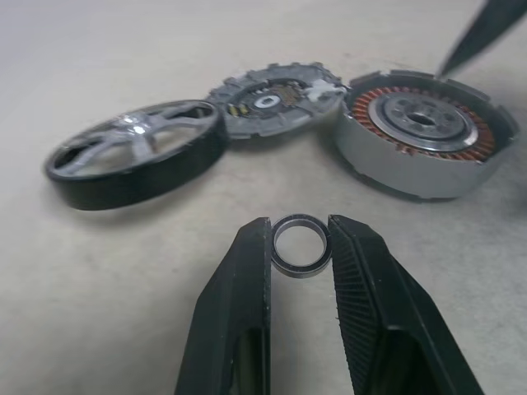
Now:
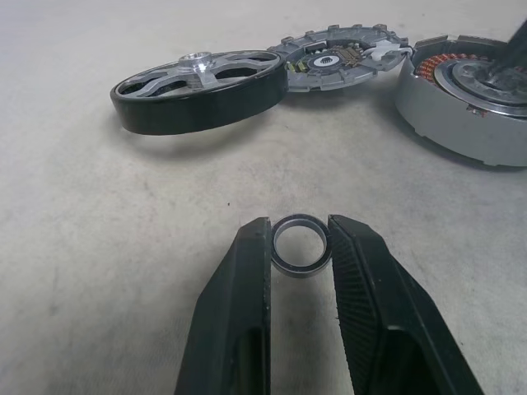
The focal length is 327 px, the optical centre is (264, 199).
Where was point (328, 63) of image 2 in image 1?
[269, 104]
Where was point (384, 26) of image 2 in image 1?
[320, 64]
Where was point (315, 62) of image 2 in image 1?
[257, 104]
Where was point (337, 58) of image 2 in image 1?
[277, 99]
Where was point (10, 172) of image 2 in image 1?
out of view
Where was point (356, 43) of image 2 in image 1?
[295, 81]
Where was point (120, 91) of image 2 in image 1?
[53, 160]
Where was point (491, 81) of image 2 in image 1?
[420, 116]
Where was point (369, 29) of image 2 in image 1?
[306, 67]
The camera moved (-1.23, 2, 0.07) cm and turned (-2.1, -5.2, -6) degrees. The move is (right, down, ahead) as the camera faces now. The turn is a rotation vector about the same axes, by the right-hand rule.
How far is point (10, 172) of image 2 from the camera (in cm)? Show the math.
In image 1: out of view, so can't triangulate
Depth by eye ≈ 15.6 cm
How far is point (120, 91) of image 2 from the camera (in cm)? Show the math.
In image 1: (53, 160)
Lens distortion: small
With the camera's turn undone = (53, 160) rotated by (2.1, 5.2, 6) degrees = (97, 131)
Shift in y = 131 - 91 = 40 px
Pixels from centre = 131 - 199 = -68 px
Depth = (focal length × move down - pixels from centre × move ahead) / shift = (327 × 2 - (-68) × 0.07) / 40 = (654 - (-4.76)) / 40 = 658.76 / 40 = 16.5 cm
